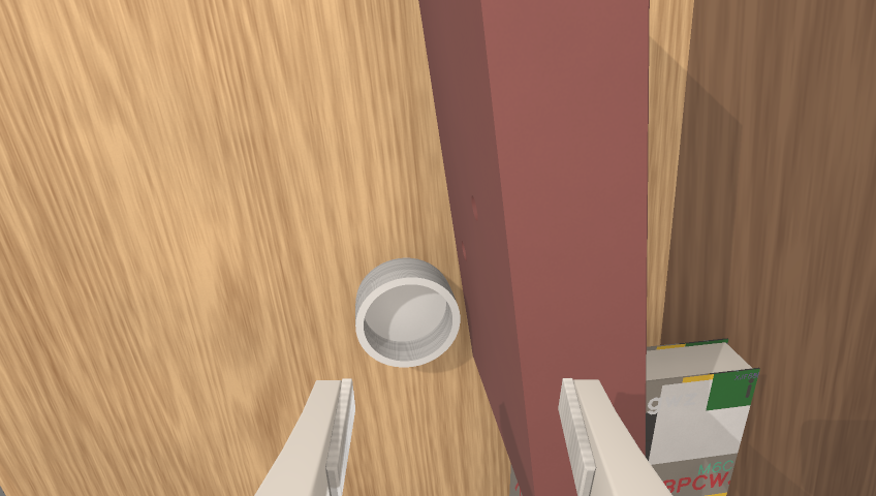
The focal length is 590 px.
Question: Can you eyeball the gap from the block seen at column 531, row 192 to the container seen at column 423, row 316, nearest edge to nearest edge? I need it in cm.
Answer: about 0.5cm

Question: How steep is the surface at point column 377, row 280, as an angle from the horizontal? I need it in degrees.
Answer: about 90°

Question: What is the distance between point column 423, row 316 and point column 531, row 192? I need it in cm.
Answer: about 14.8cm

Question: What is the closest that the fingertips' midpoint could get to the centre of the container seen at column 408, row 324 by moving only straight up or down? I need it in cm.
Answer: about 5.3cm

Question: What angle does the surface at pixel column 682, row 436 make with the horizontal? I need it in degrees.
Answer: about 0°

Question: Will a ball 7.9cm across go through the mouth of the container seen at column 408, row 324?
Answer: no

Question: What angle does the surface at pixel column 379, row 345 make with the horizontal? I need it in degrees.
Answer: about 89°

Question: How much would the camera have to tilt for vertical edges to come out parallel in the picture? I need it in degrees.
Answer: about 63°

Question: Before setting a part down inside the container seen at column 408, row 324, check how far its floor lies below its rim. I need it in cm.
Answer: about 1.6cm

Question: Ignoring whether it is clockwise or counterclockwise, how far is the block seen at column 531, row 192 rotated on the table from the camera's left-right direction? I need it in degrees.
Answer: about 81°

